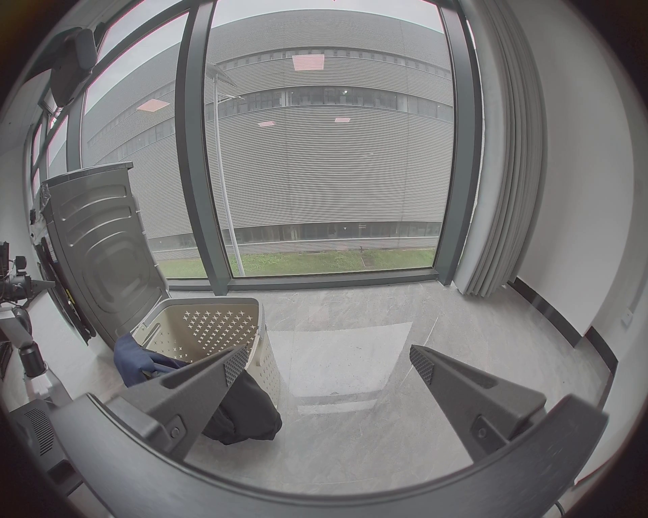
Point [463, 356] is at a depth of 57.4 centimetres.
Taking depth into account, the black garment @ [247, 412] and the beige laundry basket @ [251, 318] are 26.9 centimetres apart.
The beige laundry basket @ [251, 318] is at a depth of 49.1 centimetres.
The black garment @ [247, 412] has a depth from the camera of 26.7 centimetres.
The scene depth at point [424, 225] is 101.6 centimetres.
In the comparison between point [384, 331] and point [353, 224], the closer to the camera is point [384, 331].
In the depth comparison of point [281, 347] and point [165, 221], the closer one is point [281, 347].
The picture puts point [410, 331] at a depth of 74.0 centimetres.
